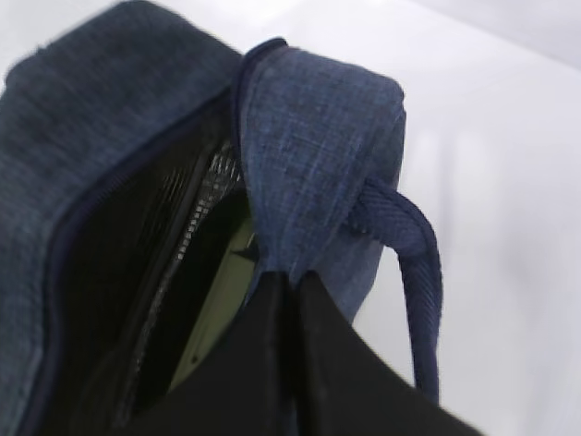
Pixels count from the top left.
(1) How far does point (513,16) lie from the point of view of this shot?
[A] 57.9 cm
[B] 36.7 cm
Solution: B
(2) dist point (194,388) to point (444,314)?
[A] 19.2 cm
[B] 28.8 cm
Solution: B
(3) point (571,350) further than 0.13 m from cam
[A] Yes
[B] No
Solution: A
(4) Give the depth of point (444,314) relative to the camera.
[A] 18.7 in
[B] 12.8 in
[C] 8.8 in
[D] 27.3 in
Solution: B
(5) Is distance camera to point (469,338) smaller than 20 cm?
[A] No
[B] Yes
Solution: A
